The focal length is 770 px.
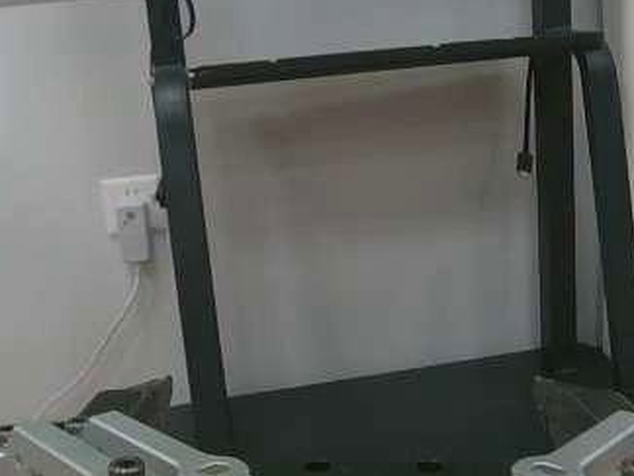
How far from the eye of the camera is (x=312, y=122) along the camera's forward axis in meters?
1.13

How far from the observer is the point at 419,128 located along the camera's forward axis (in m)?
1.16

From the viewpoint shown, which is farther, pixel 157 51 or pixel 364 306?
pixel 364 306

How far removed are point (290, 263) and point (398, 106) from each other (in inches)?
11.37

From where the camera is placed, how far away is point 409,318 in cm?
123.1

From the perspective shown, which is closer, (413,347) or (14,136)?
(14,136)

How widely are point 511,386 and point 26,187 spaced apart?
764mm

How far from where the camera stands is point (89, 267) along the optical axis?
1150 mm

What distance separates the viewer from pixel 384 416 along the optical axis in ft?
3.53

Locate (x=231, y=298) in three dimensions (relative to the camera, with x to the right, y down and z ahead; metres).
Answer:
(-0.131, 0.093, 1.183)

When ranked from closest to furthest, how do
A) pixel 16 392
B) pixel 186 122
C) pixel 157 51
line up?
pixel 186 122, pixel 157 51, pixel 16 392

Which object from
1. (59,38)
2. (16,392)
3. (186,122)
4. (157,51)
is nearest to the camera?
(186,122)

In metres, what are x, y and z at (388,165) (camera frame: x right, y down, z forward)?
(0.108, -0.111, 1.165)

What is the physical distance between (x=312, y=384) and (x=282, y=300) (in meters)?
0.14

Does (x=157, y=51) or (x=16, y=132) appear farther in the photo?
(x=16, y=132)

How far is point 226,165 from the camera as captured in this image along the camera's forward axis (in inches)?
44.69

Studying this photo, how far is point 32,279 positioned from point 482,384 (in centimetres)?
68.8

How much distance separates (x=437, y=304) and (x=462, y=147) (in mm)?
254

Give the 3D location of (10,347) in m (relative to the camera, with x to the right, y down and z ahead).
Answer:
(-0.466, 0.167, 1.167)

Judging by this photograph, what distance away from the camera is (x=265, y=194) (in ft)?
3.78

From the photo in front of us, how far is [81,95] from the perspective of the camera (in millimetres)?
1086

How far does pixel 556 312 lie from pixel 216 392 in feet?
1.76

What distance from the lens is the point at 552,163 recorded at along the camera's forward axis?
107.0 cm
